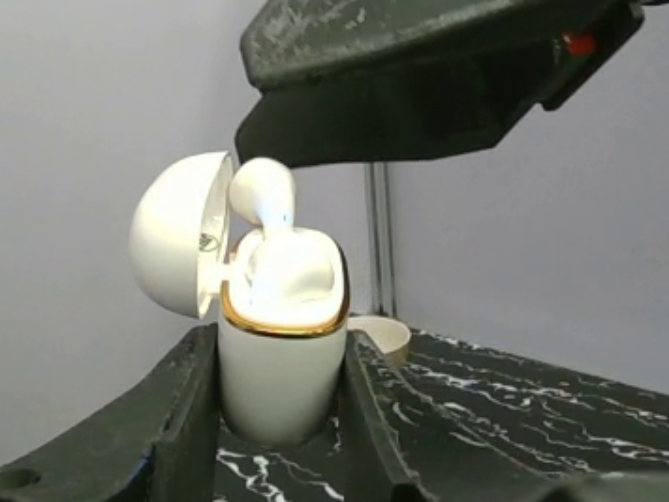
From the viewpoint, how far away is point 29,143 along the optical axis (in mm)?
698

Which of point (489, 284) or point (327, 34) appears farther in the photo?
point (489, 284)

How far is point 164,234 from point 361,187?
3.187 ft

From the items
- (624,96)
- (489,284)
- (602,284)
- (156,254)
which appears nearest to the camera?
(156,254)

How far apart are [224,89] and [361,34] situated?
0.74 meters

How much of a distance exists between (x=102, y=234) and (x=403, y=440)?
736mm

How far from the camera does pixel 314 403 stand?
0.12 meters

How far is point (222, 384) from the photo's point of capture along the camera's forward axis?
4.96 inches

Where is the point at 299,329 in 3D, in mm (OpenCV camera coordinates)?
(-6, 13, 118)

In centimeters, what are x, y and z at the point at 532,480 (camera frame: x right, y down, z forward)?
(2.1, 2.4, 7.7)

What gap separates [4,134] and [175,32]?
22.8 centimetres

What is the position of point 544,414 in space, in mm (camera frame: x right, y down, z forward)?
(222, 174, 794)

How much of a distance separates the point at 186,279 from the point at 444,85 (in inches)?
5.10

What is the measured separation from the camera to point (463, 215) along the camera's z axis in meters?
1.01

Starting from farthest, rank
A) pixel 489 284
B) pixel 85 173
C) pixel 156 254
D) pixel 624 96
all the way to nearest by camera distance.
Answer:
pixel 489 284 > pixel 624 96 > pixel 85 173 > pixel 156 254

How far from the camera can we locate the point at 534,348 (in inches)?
37.61

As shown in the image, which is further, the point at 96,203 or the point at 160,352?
the point at 160,352

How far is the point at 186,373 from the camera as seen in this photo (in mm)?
113

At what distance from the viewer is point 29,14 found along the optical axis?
0.68m

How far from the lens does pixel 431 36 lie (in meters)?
0.15

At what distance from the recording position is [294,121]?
0.676 feet

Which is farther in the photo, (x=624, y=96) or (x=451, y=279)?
(x=451, y=279)

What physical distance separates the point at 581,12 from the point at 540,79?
4.1 centimetres
